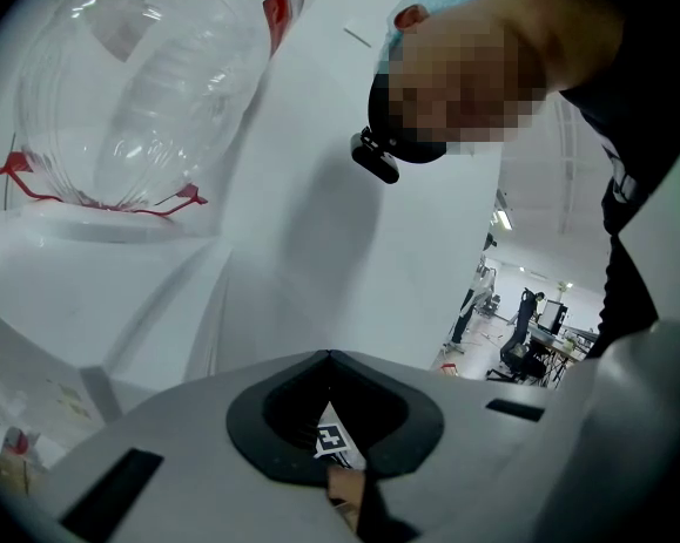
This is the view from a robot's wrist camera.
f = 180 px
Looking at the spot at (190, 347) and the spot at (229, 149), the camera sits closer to the spot at (190, 347).
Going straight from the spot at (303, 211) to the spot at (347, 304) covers 24.6 cm.
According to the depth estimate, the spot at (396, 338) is 59.4 cm from the camera.
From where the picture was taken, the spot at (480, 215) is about 67.3 cm away.
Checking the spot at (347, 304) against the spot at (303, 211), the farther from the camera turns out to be the spot at (347, 304).
